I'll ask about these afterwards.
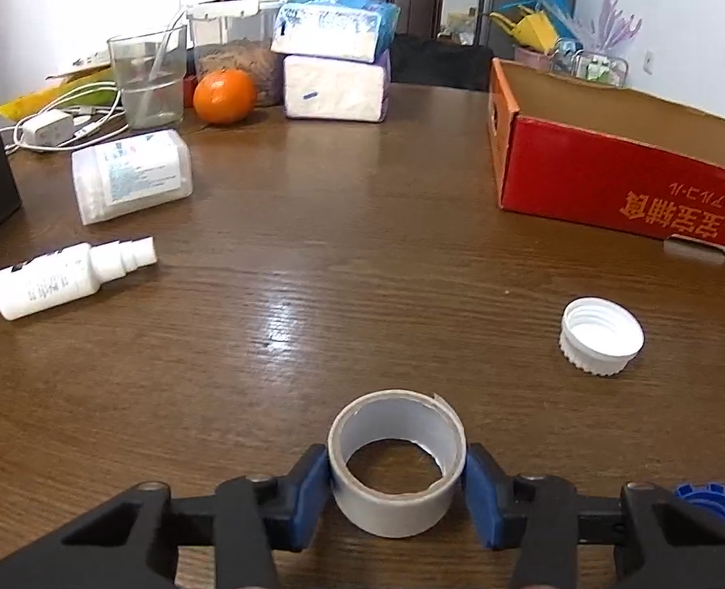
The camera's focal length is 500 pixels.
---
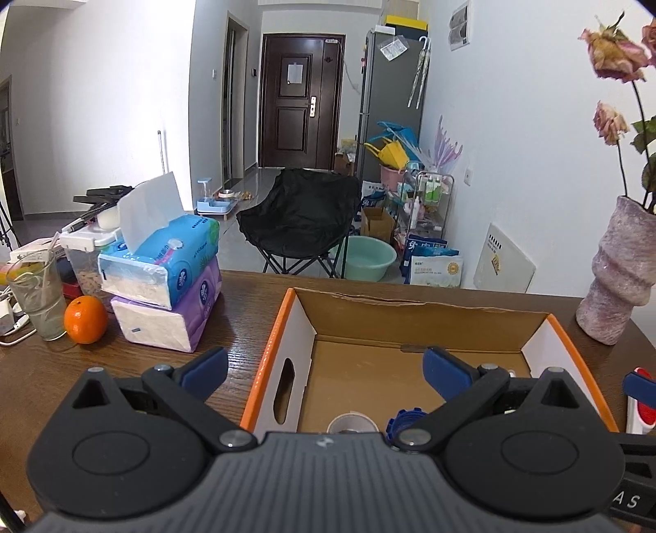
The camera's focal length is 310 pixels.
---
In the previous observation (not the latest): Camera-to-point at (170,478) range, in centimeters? 16.4
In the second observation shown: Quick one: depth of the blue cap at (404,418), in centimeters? 24.8
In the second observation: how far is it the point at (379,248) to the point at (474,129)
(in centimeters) 94.3
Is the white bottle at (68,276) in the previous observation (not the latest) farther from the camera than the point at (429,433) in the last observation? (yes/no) yes
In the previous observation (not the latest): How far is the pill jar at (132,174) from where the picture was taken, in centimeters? 30.0
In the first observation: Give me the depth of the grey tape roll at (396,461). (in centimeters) 16.9
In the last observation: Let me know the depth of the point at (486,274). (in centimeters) 128.9
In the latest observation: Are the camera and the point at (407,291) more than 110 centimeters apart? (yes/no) no
